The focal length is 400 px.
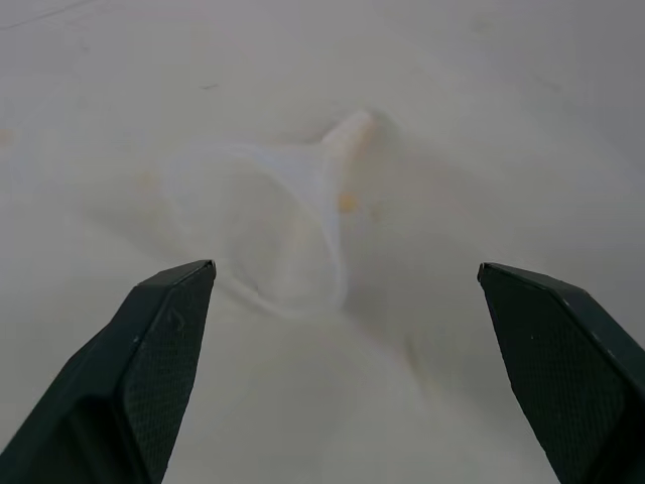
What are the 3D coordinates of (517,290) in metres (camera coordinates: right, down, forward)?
(0.042, 0.010, 0.084)

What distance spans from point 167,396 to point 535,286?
7.2cm

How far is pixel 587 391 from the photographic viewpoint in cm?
6.3

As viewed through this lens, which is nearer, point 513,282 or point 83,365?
point 83,365

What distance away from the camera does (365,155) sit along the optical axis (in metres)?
0.16

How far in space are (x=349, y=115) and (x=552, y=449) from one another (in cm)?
14.1

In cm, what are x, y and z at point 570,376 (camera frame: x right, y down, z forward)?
(4.2, 2.2, 6.7)

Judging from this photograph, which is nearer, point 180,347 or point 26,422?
point 26,422

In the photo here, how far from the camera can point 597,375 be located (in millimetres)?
61

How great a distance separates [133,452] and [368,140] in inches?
5.44

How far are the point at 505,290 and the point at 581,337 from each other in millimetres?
26

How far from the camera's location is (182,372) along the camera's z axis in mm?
78

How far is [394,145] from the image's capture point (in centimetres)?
16.3

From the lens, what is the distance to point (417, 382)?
0.395 ft

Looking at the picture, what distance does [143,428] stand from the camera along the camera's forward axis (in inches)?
2.42

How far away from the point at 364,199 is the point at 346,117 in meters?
0.04

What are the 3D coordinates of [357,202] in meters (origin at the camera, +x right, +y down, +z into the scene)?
(0.013, -0.016, 0.155)

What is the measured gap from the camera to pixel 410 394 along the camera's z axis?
119 mm

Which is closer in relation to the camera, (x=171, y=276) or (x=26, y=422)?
(x=26, y=422)

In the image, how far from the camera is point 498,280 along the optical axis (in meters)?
0.09
